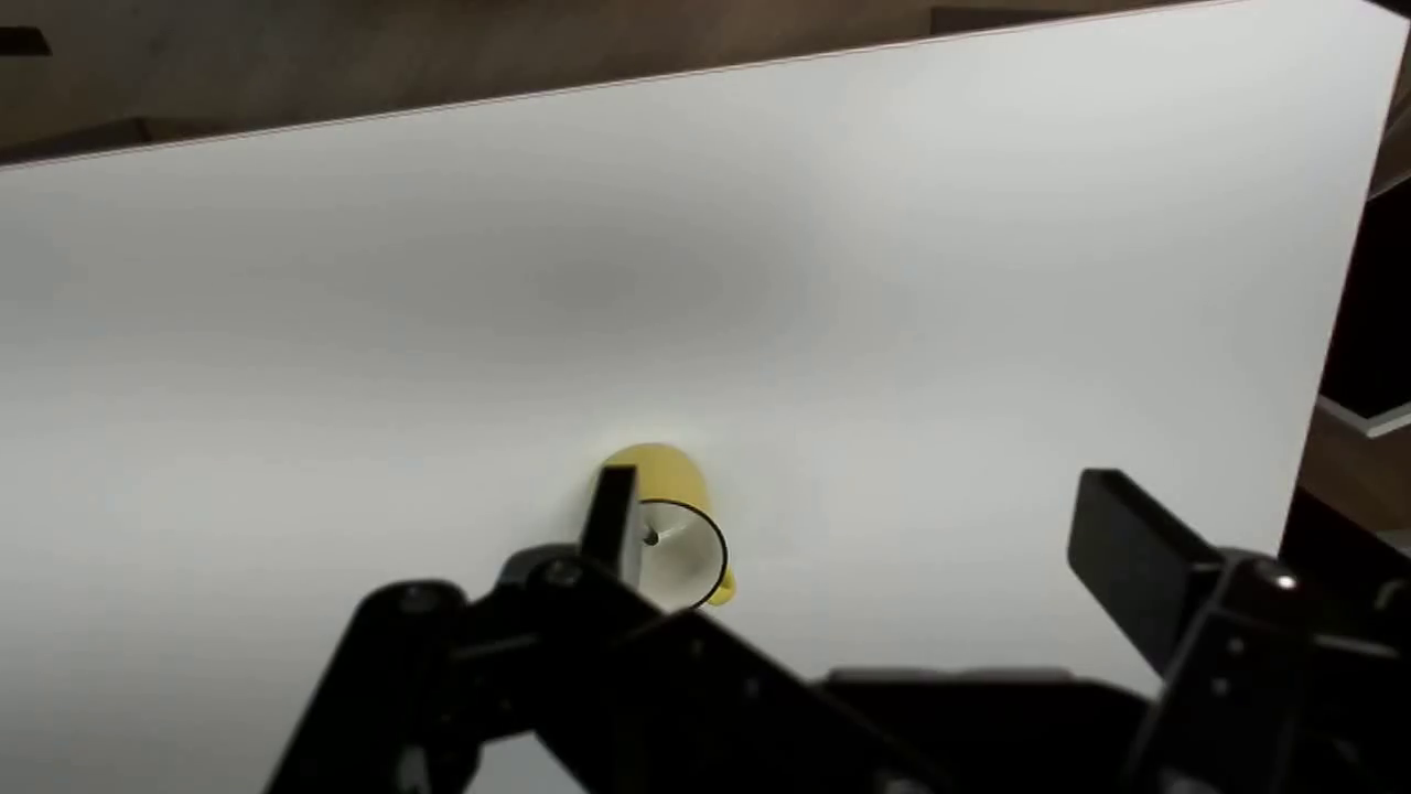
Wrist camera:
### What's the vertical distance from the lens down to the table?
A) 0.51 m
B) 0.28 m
A) 0.51 m

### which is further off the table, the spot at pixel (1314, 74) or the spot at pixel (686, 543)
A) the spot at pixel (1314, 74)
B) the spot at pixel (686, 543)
B) the spot at pixel (686, 543)

